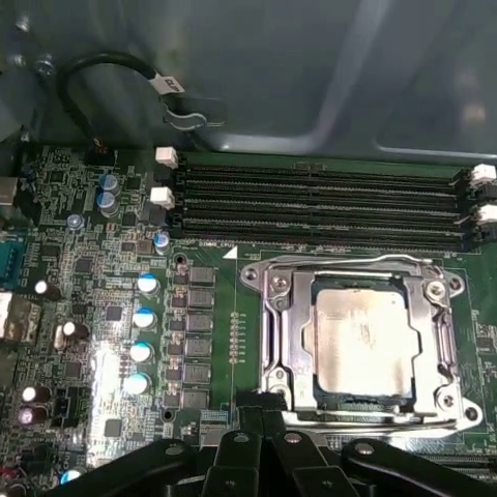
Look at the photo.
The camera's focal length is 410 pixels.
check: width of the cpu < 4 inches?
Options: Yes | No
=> Yes
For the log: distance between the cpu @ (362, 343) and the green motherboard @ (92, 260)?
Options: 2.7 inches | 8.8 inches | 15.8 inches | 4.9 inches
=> 4.9 inches
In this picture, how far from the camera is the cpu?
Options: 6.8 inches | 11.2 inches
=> 6.8 inches
